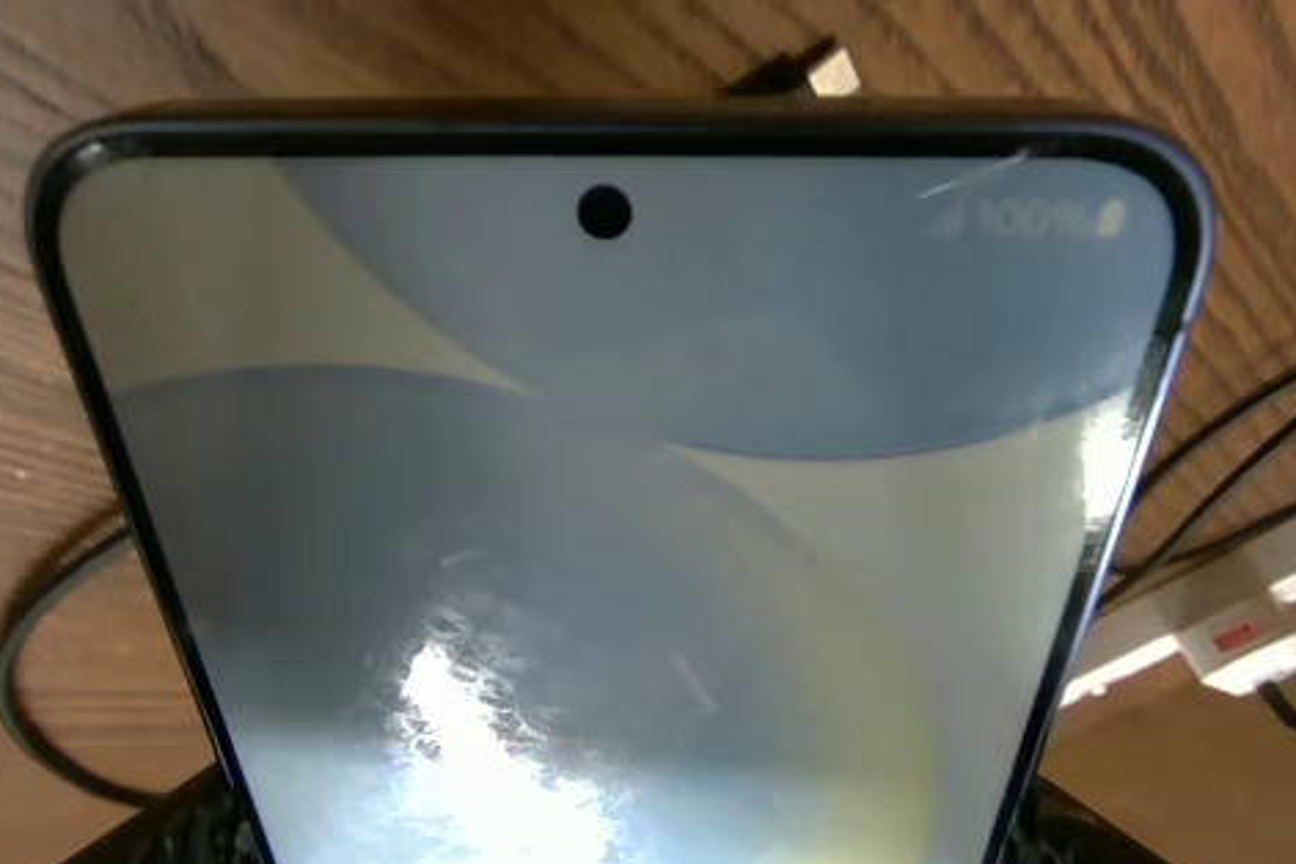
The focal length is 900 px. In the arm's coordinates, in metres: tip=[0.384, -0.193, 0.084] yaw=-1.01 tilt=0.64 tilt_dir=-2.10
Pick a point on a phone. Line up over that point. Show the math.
Phone: at (625, 403)
Going straight down, the gripper lands at: (634, 812)
Error right in the image ≈ 0.005 m
Error up in the image ≈ 0.046 m
Image right, in the arm's axes = (cos(yaw), sin(yaw)) = (cos(-1.01), sin(-1.01)) = (0.532, -0.847)
Image up, in the arm's axes = (-sin(yaw), cos(yaw)) = (0.847, 0.532)
Move = error right × image right + error up × image up = 0.005 × (0.532, -0.847) + 0.046 × (0.847, 0.532) = (0.042, 0.020) m
New position = tip + move = (0.384, -0.193) + (0.042, 0.020) = (0.426, -0.173) m
Distance to move = √(0.042² + 0.020²) = 0.047 m
Lined up to begin with (within 0.02 m)? 0.047 ≥ 0.02, so no
